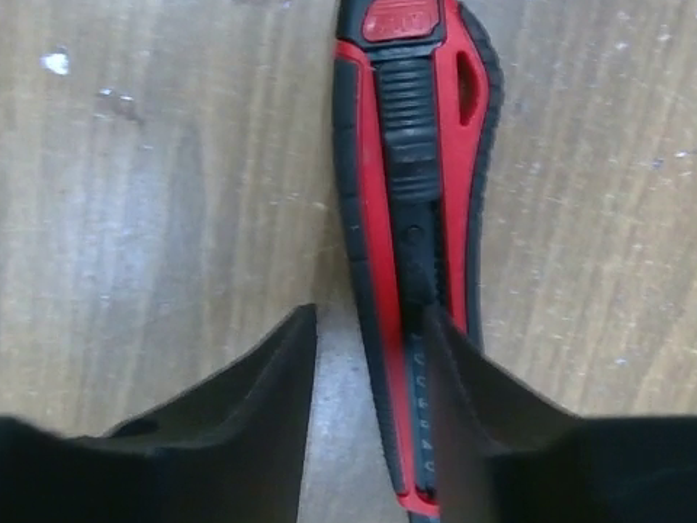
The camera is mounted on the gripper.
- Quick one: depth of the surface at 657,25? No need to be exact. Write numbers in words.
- Fourteen centimetres
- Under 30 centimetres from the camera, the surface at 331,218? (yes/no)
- Yes
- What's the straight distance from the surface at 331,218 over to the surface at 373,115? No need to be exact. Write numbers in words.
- Three centimetres
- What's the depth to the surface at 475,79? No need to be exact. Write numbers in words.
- Thirteen centimetres
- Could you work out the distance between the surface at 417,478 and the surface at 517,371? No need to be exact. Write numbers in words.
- Four centimetres
